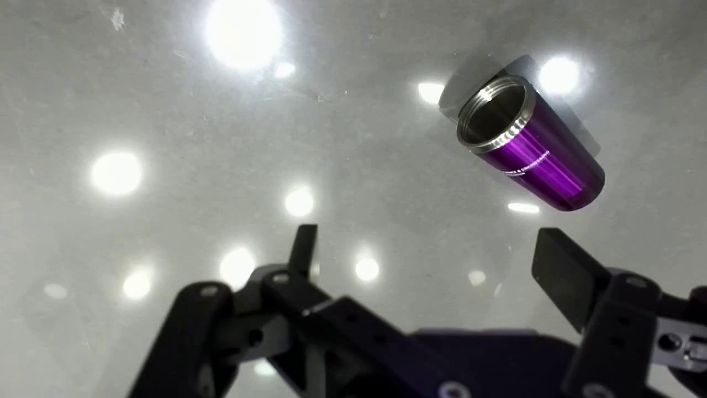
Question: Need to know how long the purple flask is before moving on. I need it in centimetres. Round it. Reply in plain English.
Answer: It comes to about 17 cm.

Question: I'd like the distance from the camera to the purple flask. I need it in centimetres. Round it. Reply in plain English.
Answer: Somewhere near 37 cm.

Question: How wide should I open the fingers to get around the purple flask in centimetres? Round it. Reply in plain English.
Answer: About 7 cm across.

